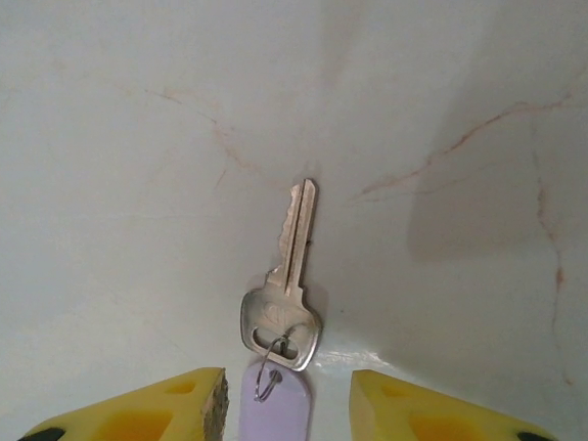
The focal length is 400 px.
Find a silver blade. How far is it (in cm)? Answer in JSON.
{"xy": [292, 241], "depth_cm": 10.6}
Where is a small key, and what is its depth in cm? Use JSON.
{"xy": [275, 308], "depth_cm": 11.3}
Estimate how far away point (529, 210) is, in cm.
8.1
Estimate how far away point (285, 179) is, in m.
0.10
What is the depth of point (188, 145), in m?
0.12
